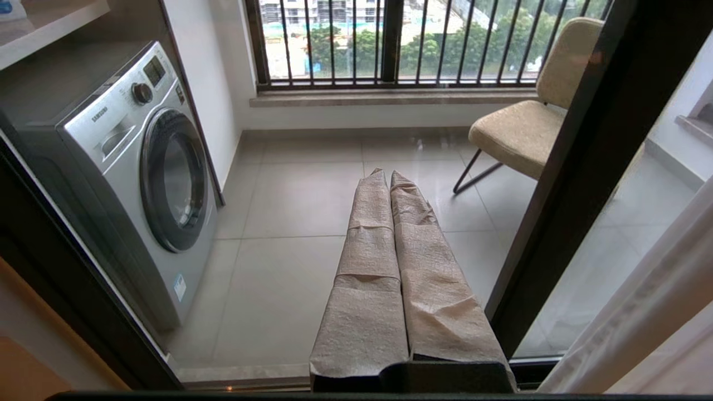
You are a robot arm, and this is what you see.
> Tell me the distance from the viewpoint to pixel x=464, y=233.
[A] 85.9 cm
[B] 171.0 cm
[B] 171.0 cm
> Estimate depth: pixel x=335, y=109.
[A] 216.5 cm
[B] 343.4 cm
[A] 216.5 cm
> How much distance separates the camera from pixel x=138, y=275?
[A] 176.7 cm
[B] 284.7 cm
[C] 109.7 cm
[C] 109.7 cm
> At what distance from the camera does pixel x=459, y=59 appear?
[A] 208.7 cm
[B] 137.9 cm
[A] 208.7 cm
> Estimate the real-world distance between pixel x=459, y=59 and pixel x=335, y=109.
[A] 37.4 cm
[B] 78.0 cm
[B] 78.0 cm
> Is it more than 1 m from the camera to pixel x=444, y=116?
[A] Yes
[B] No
[A] Yes
